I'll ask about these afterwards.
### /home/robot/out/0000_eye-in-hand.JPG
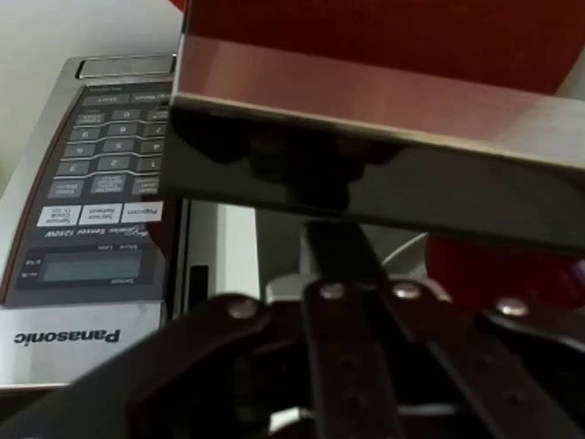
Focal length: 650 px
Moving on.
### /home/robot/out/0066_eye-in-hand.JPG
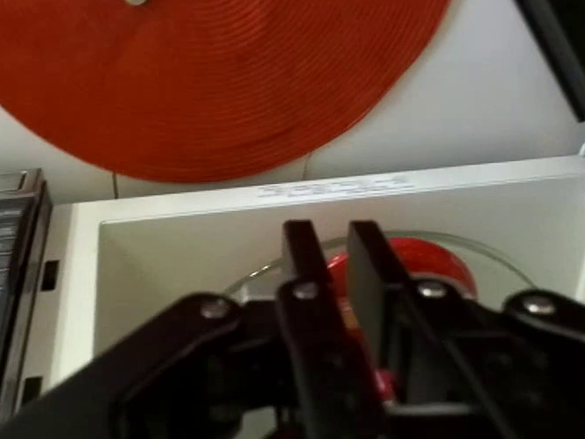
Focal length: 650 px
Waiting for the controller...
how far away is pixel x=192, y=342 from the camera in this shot roughly 0.11 metres
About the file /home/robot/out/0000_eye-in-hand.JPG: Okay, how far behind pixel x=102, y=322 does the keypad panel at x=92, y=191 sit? roughly 0.07 metres
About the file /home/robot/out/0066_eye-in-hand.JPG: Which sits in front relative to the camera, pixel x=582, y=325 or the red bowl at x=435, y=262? pixel x=582, y=325
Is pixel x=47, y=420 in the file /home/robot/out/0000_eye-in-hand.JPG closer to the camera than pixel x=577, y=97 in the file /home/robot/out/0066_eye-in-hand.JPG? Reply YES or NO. YES
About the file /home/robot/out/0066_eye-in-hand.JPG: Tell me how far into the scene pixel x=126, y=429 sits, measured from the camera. roughly 0.09 metres
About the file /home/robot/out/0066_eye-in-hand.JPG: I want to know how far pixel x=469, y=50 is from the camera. roughly 0.52 metres
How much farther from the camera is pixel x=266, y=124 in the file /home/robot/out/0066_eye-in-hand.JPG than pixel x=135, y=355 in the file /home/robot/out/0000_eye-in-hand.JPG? 0.40 metres
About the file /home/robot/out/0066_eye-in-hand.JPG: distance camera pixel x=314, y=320 roughly 0.12 metres
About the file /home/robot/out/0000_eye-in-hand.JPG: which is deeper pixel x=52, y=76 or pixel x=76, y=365 pixel x=52, y=76
